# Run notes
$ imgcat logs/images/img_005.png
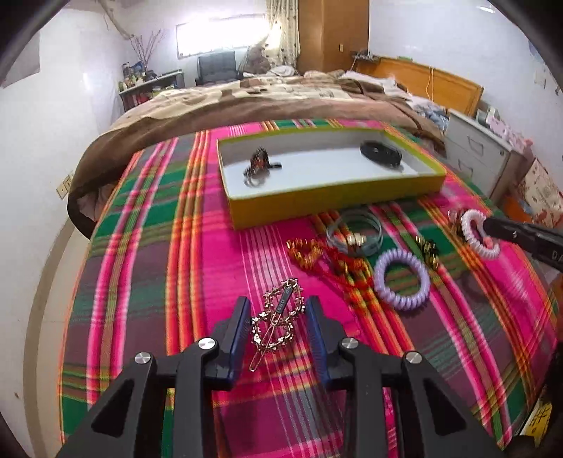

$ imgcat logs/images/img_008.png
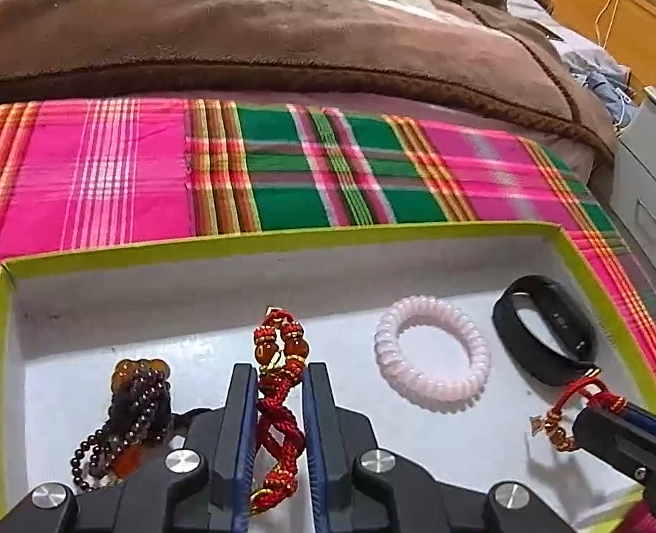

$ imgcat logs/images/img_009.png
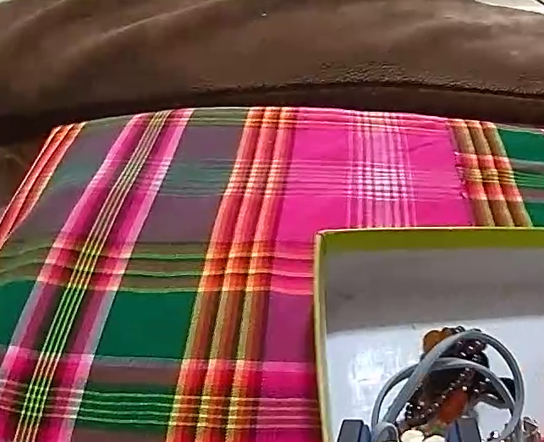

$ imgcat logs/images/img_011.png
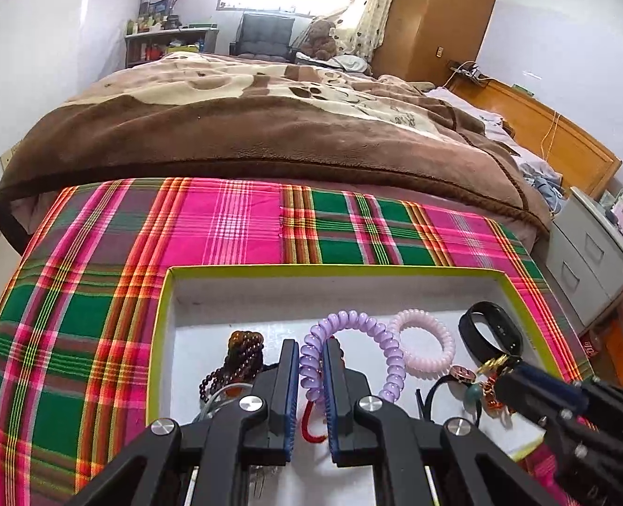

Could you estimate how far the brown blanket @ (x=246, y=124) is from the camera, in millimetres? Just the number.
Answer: 571
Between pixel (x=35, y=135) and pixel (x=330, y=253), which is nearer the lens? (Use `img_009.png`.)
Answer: pixel (x=330, y=253)
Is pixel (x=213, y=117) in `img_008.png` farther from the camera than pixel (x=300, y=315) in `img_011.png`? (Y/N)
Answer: Y.
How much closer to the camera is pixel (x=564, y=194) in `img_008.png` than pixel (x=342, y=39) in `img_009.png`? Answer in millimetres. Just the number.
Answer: 272
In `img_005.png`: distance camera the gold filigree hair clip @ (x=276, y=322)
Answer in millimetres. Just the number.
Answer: 121
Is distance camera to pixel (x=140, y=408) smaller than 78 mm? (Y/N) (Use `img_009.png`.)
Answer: N.
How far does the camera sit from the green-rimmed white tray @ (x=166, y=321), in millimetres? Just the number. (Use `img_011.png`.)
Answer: 143
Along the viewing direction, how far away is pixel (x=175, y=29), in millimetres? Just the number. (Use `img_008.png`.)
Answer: 476
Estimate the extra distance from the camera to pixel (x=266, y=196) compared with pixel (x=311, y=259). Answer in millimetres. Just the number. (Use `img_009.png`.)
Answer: 37
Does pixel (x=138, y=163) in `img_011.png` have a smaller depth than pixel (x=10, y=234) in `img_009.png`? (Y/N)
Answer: N.
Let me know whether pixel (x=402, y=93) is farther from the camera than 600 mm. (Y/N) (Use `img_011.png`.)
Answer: Y.
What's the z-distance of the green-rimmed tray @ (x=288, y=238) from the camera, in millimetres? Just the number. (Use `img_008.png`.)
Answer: 167
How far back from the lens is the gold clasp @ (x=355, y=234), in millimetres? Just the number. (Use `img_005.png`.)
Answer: 166
